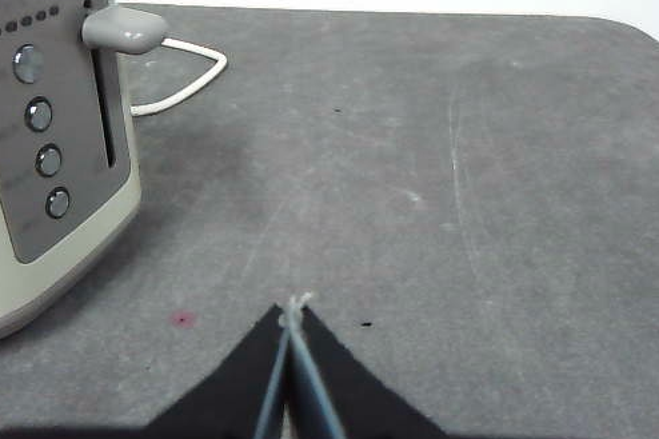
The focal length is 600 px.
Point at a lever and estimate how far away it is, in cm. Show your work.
Pixel: (119, 28)
Edges: (83, 23), (165, 35)
Span in pixels = √((165 − 83)² + (35 − 23)²) = 83 px
Real span ≈ 3.2 cm
Distance = focal length × real span / span in pixels = 600 × 3.2 / 83 = 23.1 cm
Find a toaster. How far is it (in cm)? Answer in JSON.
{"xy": [3, 184], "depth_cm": 22.6}
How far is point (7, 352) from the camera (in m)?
0.266
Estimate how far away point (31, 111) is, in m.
0.229
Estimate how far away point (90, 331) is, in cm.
27.9
